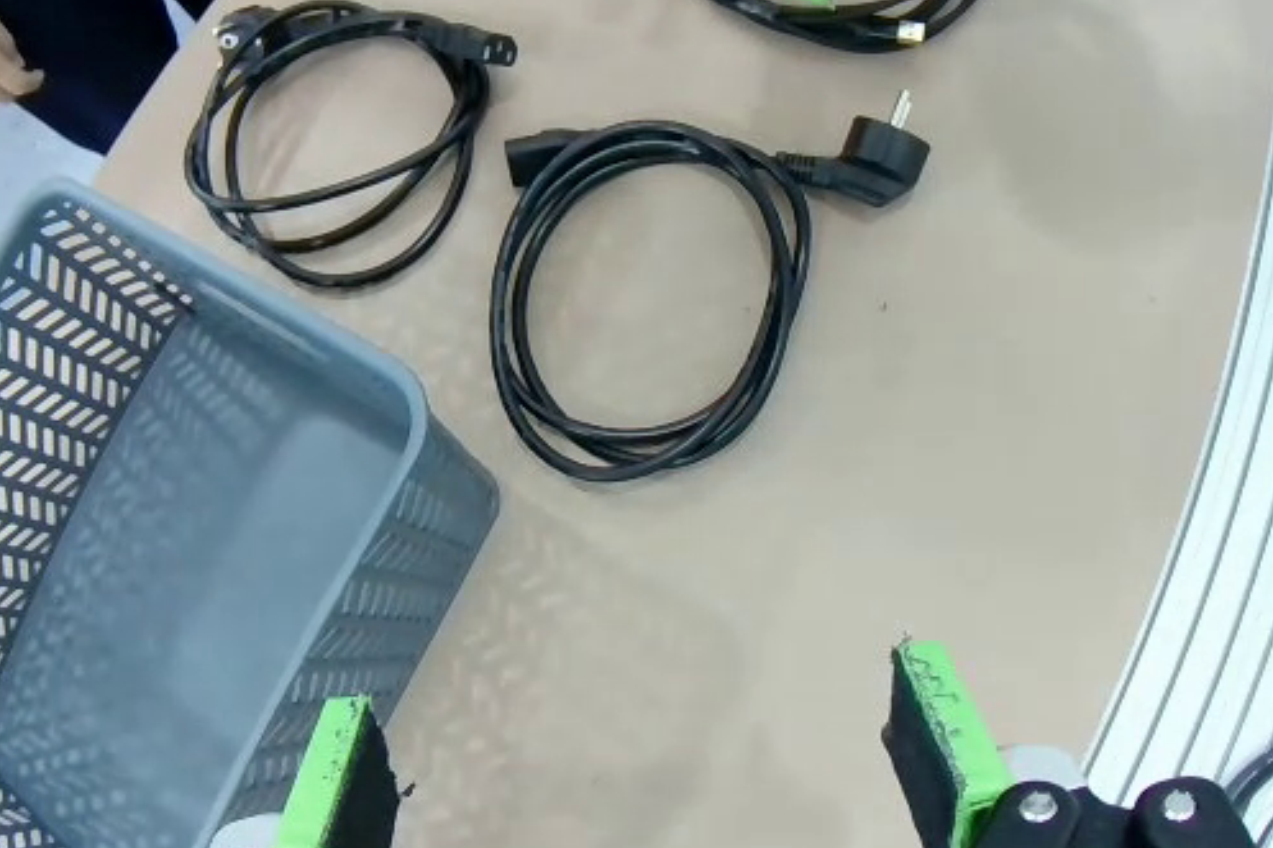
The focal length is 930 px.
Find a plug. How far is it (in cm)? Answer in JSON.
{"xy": [879, 162], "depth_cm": 38.5}
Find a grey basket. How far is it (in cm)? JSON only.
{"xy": [175, 521], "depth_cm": 41.3}
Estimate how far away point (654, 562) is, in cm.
38.3
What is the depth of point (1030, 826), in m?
0.086
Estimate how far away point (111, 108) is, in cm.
85.7
